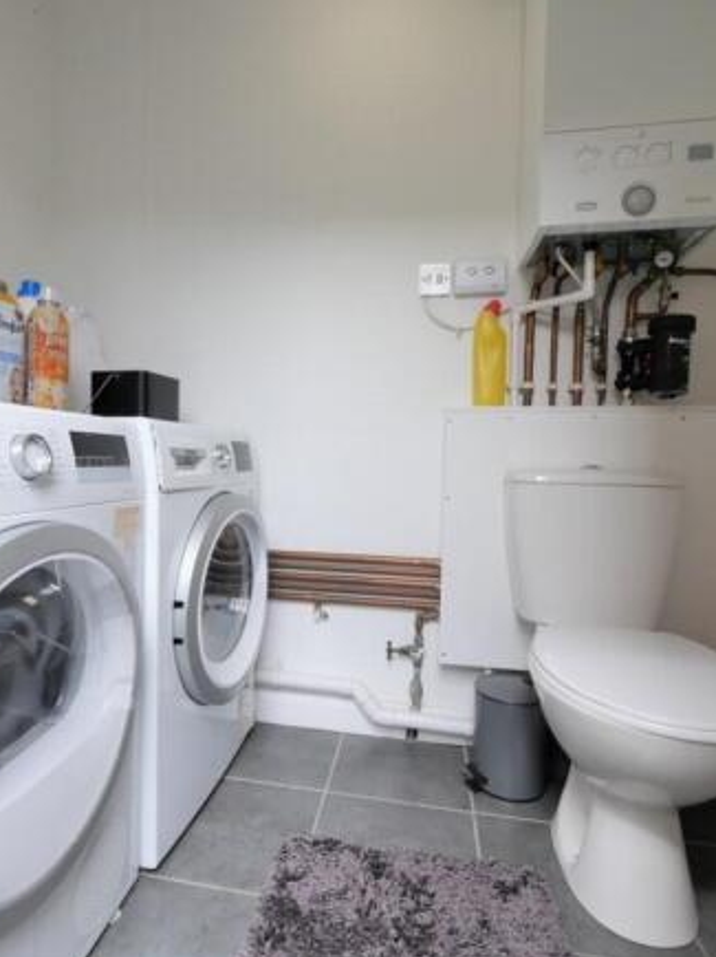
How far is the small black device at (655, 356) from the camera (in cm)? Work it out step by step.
Edges: (658, 313), (658, 398)
Actual size ≈ 20.2 cm
Size in the image = 398 - 313 = 85 px
Focal length ≈ 520 px
Depth = focal length × actual size / size in the image = 520 × 20.2 / 85 = 123.6 cm
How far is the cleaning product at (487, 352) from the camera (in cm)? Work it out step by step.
Edges: (490, 299), (490, 406)
Actual size ≈ 27.8 cm
Size in the image = 406 - 299 = 107 px
Depth = focal length × actual size / size in the image = 520 × 27.8 / 107 = 135.1 cm
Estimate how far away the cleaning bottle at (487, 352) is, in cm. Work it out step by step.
Edges: (490, 299), (488, 406)
Actual size ≈ 27.8 cm
Size in the image = √((490 - 488)² + (406 - 299)²) = 107 px
Depth = focal length × actual size / size in the image = 520 × 27.8 / 107 = 135.1 cm
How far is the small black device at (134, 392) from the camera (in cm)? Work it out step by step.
Edges: (89, 390), (179, 397)
Actual size ≈ 22.4 cm
Size in the image = √((179 - 89)² + (397 - 390)²) = 90 px
Depth = focal length × actual size / size in the image = 520 × 22.4 / 90 = 129.4 cm
